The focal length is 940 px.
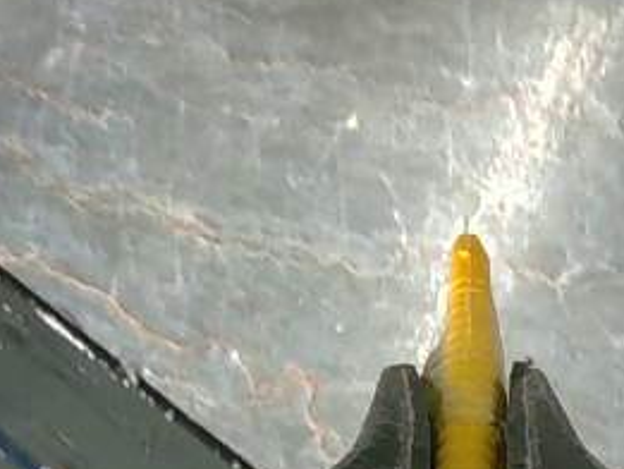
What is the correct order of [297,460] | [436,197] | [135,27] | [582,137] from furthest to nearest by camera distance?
[135,27]
[297,460]
[436,197]
[582,137]

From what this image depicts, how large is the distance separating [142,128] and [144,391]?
95 millimetres

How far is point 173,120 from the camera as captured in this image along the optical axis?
337 mm

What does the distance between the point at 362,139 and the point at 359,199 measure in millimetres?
19

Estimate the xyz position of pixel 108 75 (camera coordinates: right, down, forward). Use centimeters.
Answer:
(-7.0, -5.6, 35.1)

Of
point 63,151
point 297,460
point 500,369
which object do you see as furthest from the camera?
point 63,151

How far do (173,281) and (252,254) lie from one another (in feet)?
0.12

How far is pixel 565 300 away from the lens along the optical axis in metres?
0.27

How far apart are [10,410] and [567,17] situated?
0.27 m

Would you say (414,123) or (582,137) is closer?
(582,137)

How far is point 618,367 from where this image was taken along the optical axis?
258 millimetres

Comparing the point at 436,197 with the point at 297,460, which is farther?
the point at 297,460

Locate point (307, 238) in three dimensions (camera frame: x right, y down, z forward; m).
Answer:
(-0.001, 0.001, 0.312)

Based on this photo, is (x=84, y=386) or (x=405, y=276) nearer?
(x=405, y=276)

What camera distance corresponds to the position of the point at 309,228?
1.021ft

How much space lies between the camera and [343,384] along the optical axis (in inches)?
12.17

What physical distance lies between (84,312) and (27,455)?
6.7 centimetres

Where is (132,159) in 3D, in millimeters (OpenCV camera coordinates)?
(-62, -26, 349)

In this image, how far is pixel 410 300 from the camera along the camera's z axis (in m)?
0.29

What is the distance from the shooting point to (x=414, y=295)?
29.2cm

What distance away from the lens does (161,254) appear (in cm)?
34.6

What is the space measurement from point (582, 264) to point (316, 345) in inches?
3.77

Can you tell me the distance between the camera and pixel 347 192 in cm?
30.2
